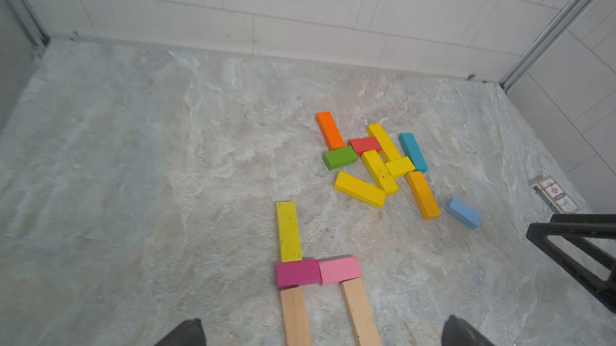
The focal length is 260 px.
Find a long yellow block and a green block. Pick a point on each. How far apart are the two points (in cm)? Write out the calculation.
Long yellow block: pixel (354, 187), depth ≈ 43.1 cm
Green block: pixel (341, 157), depth ≈ 45.7 cm
Difference across the image ≈ 5.4 cm
Depth difference = 45.7 − 43.1 = 2.6 cm
Straight-line distance = √(difference across the image² + depth difference²) = √(5.4² + 2.6²) = 6.0 cm
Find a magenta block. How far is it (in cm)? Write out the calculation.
Location: (295, 273)
Edge pixels: (276, 276), (319, 271)
Span in the image = √((319 − 276)² + (276 − 271)²) = 43 px
Physical span ≈ 5.8 cm
Depth = focal length × physical span ÷ span in the image = 260 × 5.8 ÷ 43 = 35.1 cm
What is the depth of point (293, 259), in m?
0.349
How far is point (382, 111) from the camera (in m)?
0.568
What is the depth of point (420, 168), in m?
0.493
